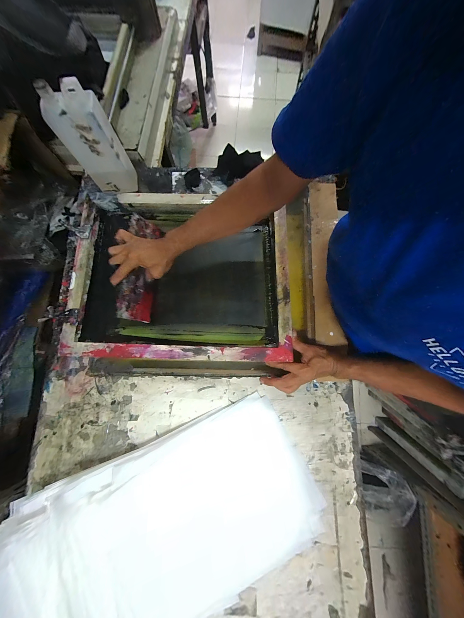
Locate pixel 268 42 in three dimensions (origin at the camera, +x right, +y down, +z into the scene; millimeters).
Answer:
(268, -1934, 1456)

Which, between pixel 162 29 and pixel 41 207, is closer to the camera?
pixel 41 207

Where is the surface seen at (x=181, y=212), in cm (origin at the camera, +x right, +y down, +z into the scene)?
(-13.2, -25.4, 52.5)

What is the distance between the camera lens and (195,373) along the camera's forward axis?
472 mm

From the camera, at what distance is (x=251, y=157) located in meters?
0.524

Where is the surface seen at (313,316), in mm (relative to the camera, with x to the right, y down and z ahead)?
(203, 19, 498)

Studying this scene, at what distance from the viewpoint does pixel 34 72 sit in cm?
47.8

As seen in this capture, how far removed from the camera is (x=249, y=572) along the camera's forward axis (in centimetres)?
38.8

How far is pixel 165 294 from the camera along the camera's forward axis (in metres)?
0.502

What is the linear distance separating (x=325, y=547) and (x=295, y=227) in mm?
718

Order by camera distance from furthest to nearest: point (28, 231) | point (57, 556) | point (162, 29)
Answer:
point (162, 29) > point (28, 231) > point (57, 556)

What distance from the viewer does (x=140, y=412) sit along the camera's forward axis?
453 millimetres

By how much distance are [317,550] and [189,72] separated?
202.6 centimetres

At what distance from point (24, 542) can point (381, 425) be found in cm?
144.3

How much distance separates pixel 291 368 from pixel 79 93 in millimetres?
648

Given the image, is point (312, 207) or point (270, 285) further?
point (312, 207)

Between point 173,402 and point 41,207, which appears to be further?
point 41,207

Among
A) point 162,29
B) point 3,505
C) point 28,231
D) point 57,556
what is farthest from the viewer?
point 162,29

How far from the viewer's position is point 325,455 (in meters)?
0.439

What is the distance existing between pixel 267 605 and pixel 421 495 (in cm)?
82.2

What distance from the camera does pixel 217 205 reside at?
385 mm

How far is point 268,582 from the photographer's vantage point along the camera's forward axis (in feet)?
1.283

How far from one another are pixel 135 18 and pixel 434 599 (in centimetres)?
212.3
